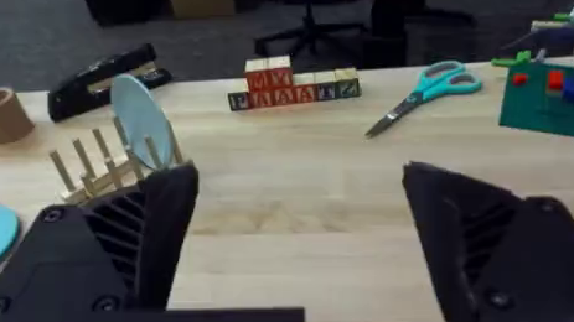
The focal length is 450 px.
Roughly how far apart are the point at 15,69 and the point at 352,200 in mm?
3093

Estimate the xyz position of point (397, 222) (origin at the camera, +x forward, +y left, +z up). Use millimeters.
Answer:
(444, -108, -60)

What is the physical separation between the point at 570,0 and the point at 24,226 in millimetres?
3189

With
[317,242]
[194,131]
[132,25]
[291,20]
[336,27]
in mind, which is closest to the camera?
[317,242]

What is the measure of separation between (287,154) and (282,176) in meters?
0.038

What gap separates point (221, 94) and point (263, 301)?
361 mm

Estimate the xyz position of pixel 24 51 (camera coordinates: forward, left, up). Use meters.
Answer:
(3.127, 1.804, 0.757)

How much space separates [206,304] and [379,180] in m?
0.218

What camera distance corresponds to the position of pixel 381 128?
21.71 inches

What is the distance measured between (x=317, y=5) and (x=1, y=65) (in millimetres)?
2139

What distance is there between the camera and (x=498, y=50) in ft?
7.803

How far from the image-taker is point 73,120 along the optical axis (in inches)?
26.33

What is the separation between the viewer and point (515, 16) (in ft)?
8.682

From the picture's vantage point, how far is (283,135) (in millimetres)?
574

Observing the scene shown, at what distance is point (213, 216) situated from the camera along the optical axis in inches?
18.99

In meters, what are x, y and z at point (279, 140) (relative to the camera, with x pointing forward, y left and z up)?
(0.568, 0.009, 0.026)

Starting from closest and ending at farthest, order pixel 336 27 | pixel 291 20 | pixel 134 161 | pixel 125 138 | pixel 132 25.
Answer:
pixel 134 161 < pixel 125 138 < pixel 336 27 < pixel 291 20 < pixel 132 25

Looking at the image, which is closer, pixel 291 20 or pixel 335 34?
pixel 335 34

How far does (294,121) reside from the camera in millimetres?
595

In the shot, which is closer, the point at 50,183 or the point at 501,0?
the point at 50,183

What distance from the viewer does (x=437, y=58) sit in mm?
2387

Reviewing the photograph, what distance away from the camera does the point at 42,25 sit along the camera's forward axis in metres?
3.473

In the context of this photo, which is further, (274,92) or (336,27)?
(336,27)
